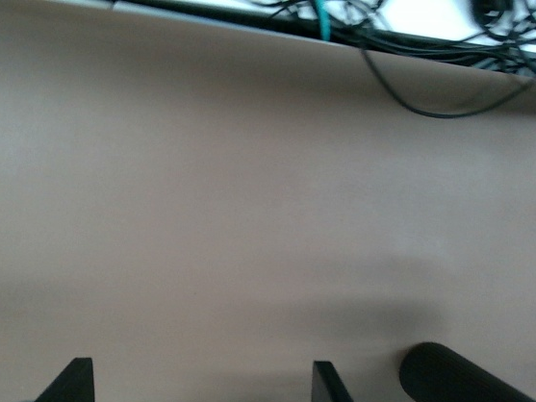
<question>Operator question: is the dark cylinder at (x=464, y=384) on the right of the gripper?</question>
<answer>yes</answer>
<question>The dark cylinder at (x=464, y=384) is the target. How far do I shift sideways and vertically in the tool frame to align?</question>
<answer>29.3 centimeters to the right / 15.3 centimeters down</answer>
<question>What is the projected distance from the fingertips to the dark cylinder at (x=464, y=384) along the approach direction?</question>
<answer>25.8 centimeters</answer>
